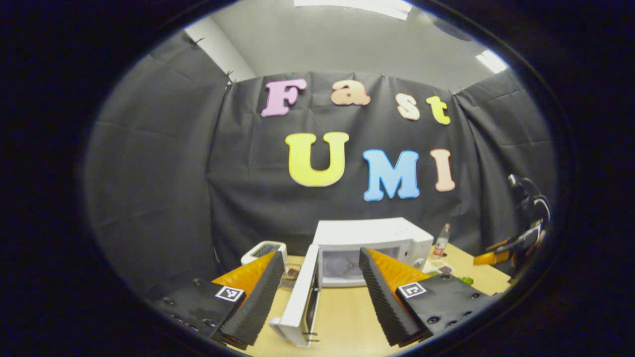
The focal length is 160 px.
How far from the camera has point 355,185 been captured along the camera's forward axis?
2.775 feet

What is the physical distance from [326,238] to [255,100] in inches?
41.56

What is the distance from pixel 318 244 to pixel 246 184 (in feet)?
1.90

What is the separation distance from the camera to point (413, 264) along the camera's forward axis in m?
0.44

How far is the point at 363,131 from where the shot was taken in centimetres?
87.7

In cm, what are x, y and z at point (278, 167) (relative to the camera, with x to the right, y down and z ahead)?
(-22.0, -8.4, 85.4)

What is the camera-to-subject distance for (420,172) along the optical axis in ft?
2.74

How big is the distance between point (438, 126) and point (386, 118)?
0.45m

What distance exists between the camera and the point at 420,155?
2.763 ft

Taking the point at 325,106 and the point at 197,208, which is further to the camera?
the point at 325,106

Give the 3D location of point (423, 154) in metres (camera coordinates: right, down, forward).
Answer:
(0.675, -0.191, 0.842)

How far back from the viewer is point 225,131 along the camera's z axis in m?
0.88

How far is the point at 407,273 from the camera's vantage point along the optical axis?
84mm

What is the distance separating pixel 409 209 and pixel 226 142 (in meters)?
1.23

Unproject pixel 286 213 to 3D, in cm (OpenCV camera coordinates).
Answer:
(-16.5, 19.7, 82.4)

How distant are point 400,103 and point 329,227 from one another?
3.342 feet

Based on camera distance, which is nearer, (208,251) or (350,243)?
(350,243)

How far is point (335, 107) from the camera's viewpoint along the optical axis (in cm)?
90.4

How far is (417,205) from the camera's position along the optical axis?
0.83 metres

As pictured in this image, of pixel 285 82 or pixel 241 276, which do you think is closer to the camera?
pixel 241 276

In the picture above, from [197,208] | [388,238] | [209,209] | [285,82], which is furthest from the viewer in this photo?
[285,82]

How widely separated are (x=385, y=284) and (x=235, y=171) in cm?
94.9

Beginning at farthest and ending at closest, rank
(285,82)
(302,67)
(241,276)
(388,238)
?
(302,67)
(285,82)
(388,238)
(241,276)
